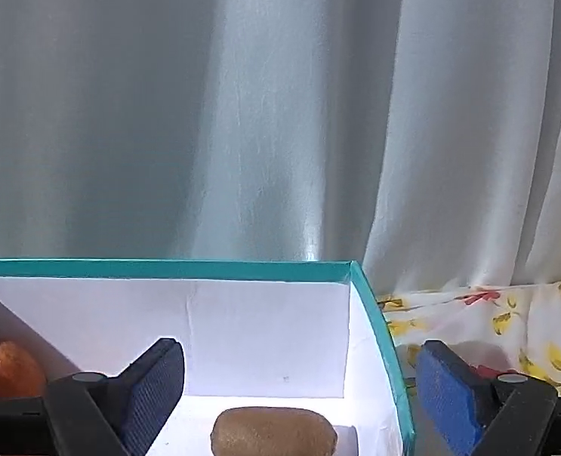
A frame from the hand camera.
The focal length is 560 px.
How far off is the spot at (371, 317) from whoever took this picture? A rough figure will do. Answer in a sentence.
The spot at (371, 317) is at a depth of 0.30 m.
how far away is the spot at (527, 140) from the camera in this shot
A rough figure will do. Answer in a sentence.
Along the camera's viewing axis, the spot at (527, 140) is 0.44 m out.
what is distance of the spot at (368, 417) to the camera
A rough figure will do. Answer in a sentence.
The image puts the spot at (368, 417) at a depth of 0.31 m.
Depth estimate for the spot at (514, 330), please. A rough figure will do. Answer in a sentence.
Relative to the camera, the spot at (514, 330) sits at a depth of 0.45 m.
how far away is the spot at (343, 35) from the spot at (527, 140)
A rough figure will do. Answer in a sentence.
As the crow flies, the spot at (527, 140) to the spot at (343, 35) is 0.18 m.
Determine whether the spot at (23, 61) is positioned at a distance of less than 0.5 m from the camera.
Yes.
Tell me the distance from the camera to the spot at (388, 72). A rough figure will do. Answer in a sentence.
The estimated depth of the spot at (388, 72) from the camera is 0.41 m.
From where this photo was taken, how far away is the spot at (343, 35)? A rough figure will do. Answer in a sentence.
Along the camera's viewing axis, the spot at (343, 35) is 0.39 m out.
